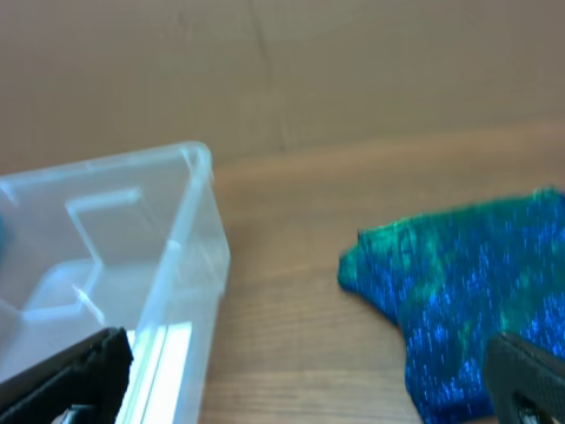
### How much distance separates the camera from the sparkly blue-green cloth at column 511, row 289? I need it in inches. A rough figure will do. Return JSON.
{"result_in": 12}

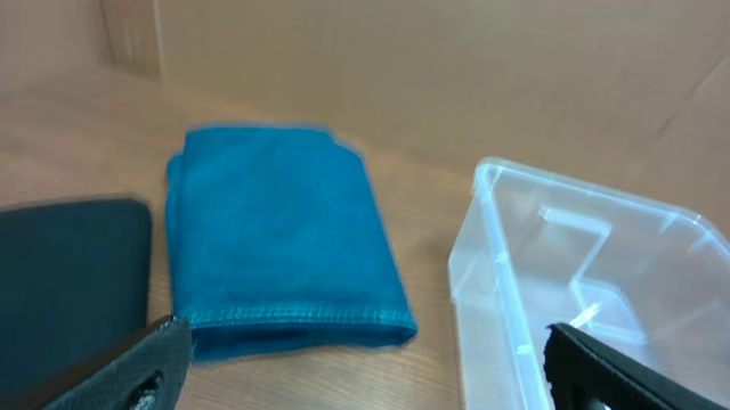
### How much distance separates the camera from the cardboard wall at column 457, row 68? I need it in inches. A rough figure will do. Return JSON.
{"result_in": 22}

